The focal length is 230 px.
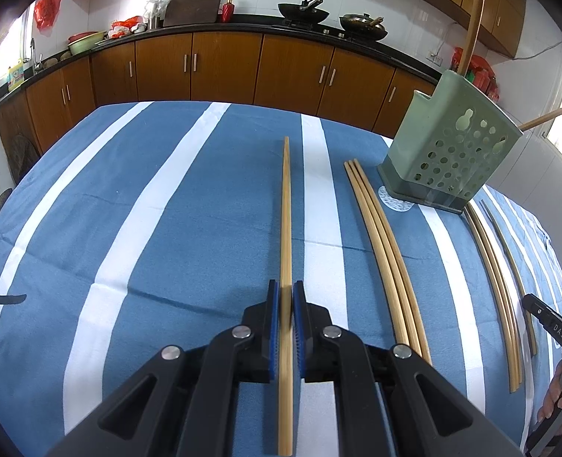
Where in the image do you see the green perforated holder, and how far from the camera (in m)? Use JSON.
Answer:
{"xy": [449, 154], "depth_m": 0.166}

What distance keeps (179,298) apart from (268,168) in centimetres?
13.6

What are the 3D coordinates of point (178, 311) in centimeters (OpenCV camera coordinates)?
(-5.6, 4.4, 10.9)

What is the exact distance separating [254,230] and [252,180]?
0.053 metres

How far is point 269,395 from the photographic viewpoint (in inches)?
3.53

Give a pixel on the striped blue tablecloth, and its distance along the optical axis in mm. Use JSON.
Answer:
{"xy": [175, 221], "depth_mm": 146}

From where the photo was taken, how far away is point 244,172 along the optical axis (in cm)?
19.2

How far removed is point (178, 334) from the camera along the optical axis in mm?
101

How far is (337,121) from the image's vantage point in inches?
48.97

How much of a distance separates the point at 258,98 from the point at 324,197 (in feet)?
3.917

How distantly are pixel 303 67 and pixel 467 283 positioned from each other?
123.6 cm

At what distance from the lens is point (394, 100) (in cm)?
109.2

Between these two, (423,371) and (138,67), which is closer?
(423,371)

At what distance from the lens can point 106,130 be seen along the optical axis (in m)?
0.215

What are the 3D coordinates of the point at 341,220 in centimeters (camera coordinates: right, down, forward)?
(4.8, -0.7, 17.5)

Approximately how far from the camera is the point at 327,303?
128mm

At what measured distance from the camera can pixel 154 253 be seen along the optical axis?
0.128 meters

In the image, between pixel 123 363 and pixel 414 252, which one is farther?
pixel 414 252
